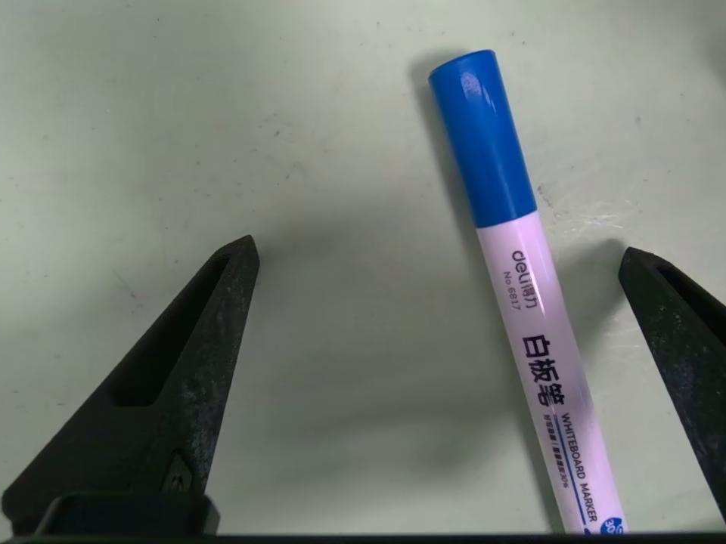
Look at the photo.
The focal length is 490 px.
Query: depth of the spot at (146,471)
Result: about 6.9 cm
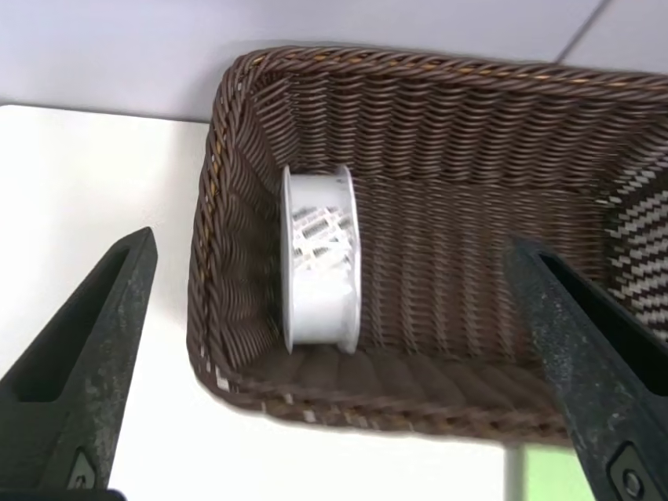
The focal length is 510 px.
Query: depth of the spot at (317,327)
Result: about 26.0 cm
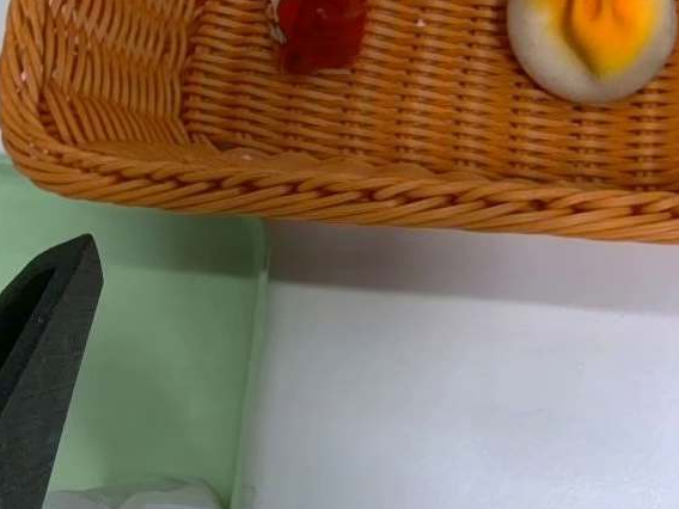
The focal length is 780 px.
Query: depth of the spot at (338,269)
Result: about 32.8 cm
